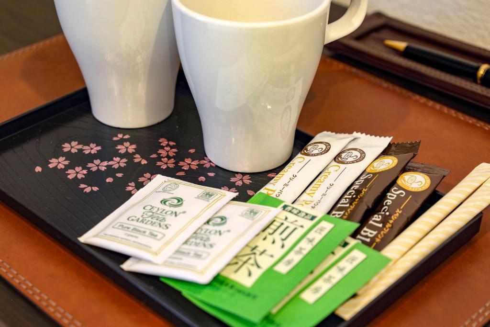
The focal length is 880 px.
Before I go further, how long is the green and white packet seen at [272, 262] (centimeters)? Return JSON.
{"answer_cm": 7.3}
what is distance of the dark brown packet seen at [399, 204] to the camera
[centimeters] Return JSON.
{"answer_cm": 44.5}
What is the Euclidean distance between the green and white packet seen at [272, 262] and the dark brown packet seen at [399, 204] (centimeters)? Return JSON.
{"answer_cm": 7.9}
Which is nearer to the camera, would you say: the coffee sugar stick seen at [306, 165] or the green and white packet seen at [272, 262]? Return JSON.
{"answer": "green and white packet"}
